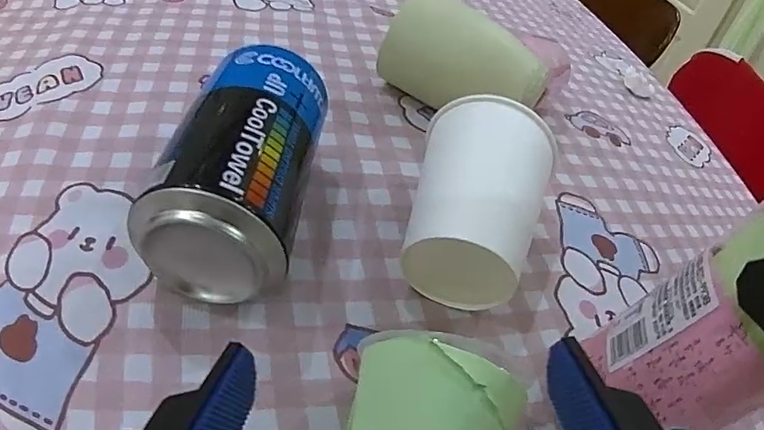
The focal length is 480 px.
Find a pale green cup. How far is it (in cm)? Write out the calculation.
Location: (457, 57)
Edge pixels: (388, 25), (539, 100)
Size in the image = sqrt((539 - 388)^2 + (100 - 25)^2) = 169 px
Actual size: about 10.8 cm
Depth = focal length * actual size / size in the image = 480 * 10.8 / 169 = 30.7 cm
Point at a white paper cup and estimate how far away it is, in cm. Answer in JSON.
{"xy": [475, 201], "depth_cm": 19.8}
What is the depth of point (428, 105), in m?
0.33
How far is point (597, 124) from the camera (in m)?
0.41
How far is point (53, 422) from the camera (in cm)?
13.3
